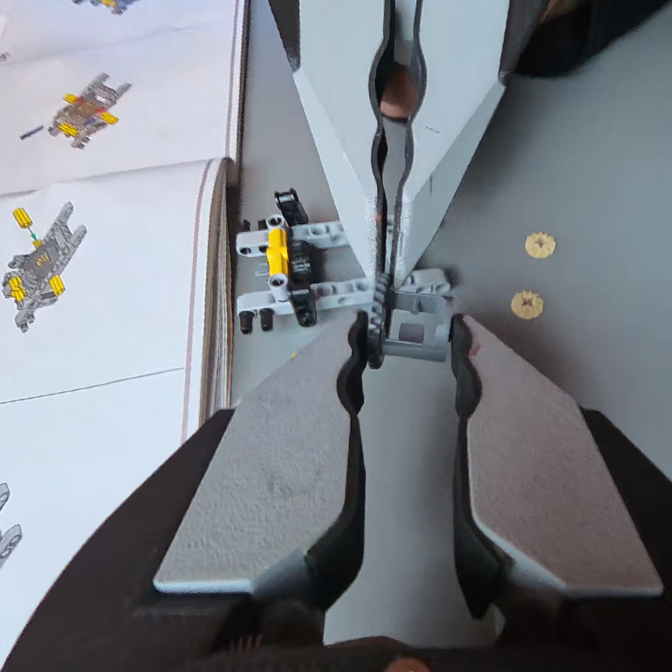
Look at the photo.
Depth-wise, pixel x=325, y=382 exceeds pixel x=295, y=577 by 3.7 cm.
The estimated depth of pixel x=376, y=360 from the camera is 13.8 cm.
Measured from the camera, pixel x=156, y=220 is 23.6 cm away.
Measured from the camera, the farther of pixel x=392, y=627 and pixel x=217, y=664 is pixel x=392, y=627.
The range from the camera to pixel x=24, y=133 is 31.2 cm.
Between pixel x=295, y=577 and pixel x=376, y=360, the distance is 7.9 cm.
